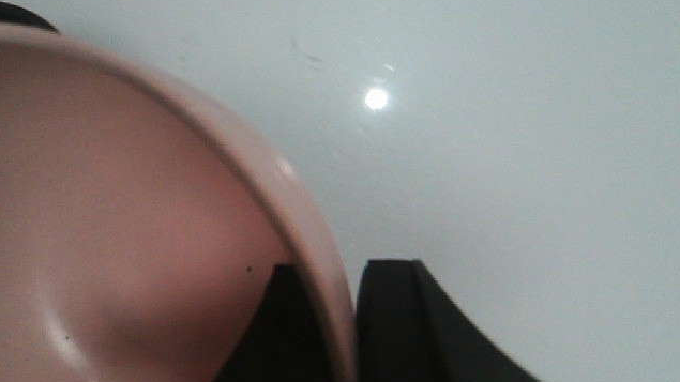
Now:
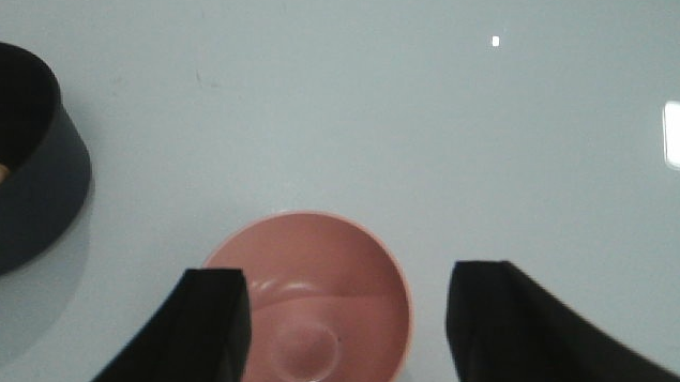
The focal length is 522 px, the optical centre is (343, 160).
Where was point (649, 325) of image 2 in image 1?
out of view
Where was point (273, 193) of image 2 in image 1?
[364, 225]
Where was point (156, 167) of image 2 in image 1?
hidden
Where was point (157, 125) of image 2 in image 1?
[202, 86]
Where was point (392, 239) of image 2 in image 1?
[546, 337]
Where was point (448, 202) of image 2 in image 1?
[642, 276]
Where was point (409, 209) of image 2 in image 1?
[577, 281]
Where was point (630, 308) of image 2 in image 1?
out of view
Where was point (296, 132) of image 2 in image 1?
[403, 116]
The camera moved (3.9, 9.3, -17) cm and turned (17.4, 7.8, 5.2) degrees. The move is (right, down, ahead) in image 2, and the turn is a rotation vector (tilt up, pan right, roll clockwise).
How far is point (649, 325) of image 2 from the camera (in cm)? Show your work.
Match in image 1: out of view, so can't triangulate
Depth ≈ 37.3 cm
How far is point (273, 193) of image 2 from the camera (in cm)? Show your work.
Match in image 1: (364, 225)
Lens distortion: small
With the camera's turn undone = (364, 225) rotated by (-17.4, -7.8, -5.2) degrees = (305, 399)
Parallax in y = 399 - 193 = 206 px
Pixels from centre = 399 - 160 = 239 px
Depth = (focal length * move down - pixels from centre * move ahead) / parallax = (522 * 9.3 - 239 * (-17)) / 206 = (4854.6 - (-4063)) / 206 = 8917.6 / 206 = 43.3 cm
